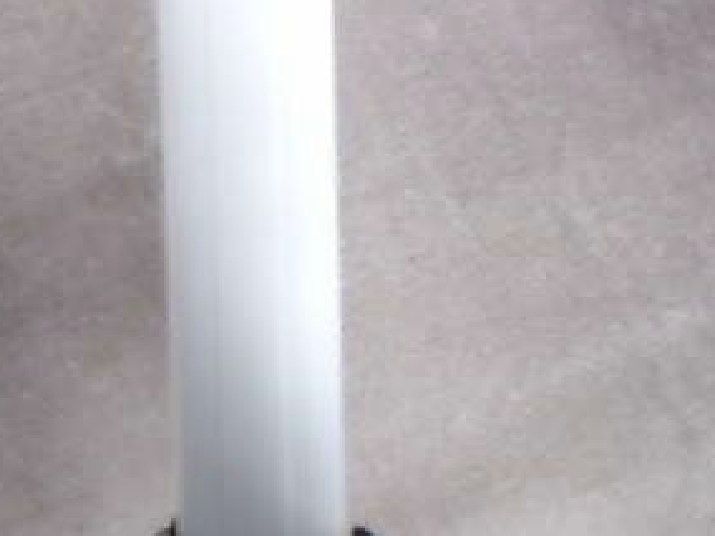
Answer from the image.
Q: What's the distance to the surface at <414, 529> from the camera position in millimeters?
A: approx. 339 millimeters
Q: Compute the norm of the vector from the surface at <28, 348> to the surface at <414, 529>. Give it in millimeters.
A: approx. 129 millimeters
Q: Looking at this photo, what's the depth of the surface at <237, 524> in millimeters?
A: approx. 115 millimeters
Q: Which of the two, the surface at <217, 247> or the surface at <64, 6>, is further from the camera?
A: the surface at <64, 6>
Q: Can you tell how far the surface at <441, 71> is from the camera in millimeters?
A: approx. 399 millimeters
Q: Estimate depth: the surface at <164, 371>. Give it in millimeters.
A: approx. 345 millimeters
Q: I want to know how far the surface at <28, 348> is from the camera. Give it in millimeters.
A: approx. 341 millimeters
